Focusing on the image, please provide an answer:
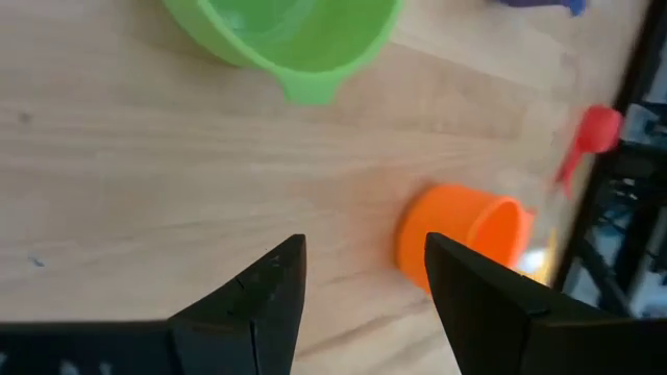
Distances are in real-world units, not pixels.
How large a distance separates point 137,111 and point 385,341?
244 millimetres

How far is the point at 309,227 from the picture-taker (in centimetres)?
18.8

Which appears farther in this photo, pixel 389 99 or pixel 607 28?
pixel 607 28

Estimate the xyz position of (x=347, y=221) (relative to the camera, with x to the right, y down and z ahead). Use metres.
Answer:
(0.007, 0.019, 0.206)

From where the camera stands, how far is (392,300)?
0.264 m

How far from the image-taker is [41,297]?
0.119 m

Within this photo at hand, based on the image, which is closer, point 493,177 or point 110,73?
point 110,73

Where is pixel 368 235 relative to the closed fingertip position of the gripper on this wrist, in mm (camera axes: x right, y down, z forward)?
(11, 11, 113)

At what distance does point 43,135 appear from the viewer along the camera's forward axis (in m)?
0.107

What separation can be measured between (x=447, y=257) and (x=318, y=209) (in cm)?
10.9

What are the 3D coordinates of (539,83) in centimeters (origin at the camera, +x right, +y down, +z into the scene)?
(18.8, -9.9, 30.9)

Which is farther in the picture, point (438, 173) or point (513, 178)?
point (513, 178)

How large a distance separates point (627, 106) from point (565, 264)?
25.0 cm

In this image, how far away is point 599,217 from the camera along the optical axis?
0.519 meters

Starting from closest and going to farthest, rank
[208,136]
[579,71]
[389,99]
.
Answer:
1. [208,136]
2. [389,99]
3. [579,71]

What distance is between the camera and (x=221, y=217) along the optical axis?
15.4 cm

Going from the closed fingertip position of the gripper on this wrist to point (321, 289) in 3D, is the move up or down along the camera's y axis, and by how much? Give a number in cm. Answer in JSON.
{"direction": "down", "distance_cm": 4.2}

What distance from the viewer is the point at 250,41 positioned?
0.137 m

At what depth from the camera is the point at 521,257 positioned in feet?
1.384

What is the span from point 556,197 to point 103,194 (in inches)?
19.25

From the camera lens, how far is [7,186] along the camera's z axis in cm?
10.5

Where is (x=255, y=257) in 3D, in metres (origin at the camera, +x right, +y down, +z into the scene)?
(-0.041, 0.034, 0.172)

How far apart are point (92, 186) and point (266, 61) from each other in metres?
0.079

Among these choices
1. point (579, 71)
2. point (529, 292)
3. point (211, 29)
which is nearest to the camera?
point (529, 292)

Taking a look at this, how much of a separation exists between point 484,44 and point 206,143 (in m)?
0.205

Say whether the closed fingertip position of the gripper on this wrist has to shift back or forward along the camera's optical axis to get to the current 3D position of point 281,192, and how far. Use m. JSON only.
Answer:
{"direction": "forward", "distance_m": 0.061}

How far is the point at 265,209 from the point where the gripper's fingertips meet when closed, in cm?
7.4
